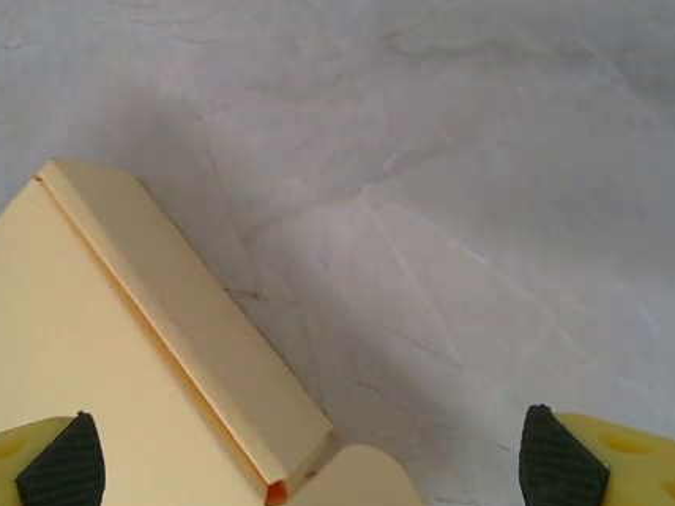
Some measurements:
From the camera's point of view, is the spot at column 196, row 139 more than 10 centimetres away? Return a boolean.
True
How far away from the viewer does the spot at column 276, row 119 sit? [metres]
0.183 metres.
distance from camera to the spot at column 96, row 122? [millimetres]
199 millimetres.
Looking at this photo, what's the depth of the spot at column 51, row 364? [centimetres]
15.7 centimetres.
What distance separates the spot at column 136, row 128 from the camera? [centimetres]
19.5 centimetres.
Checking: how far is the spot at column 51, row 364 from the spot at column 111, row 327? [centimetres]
2.1 centimetres.
